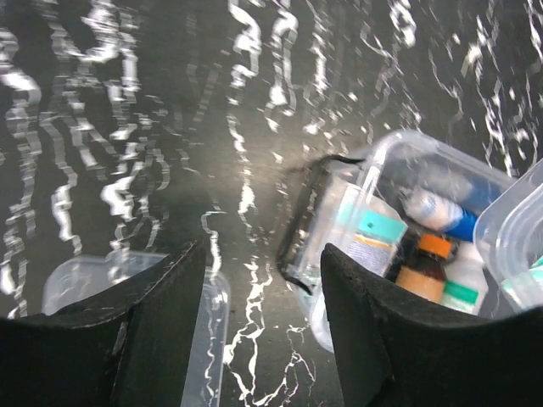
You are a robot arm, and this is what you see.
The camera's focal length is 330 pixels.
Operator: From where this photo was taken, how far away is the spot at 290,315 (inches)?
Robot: Looks like 13.8 inches.
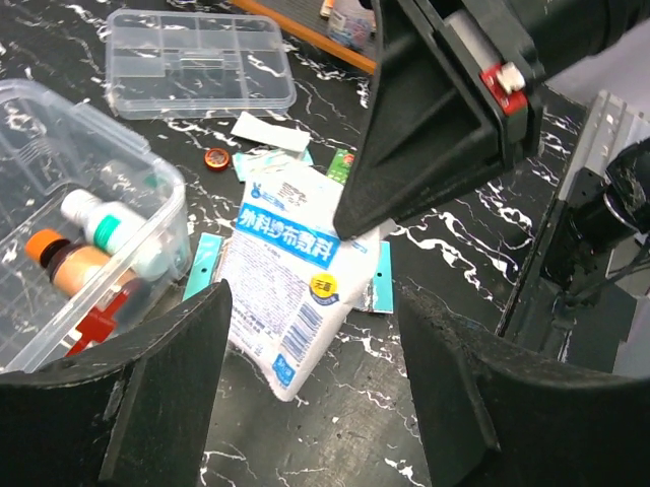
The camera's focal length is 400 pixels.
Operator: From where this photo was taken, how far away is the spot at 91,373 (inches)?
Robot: Looks like 2.7 inches.
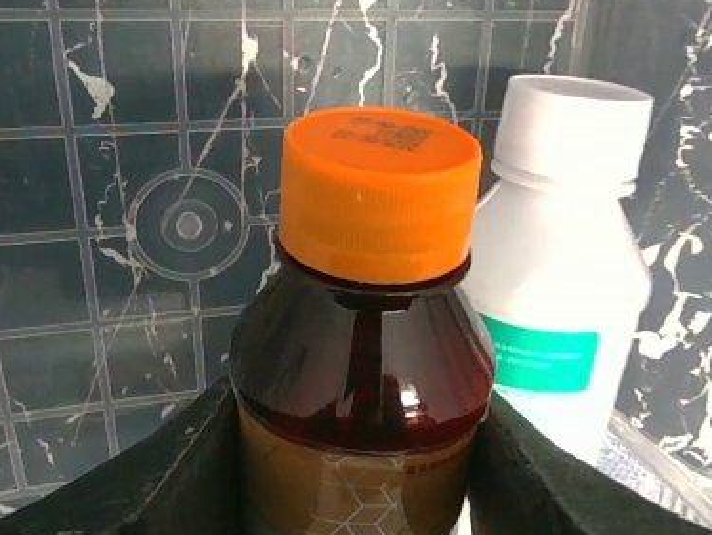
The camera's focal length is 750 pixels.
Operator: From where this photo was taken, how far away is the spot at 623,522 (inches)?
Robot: Looks like 3.0 inches.
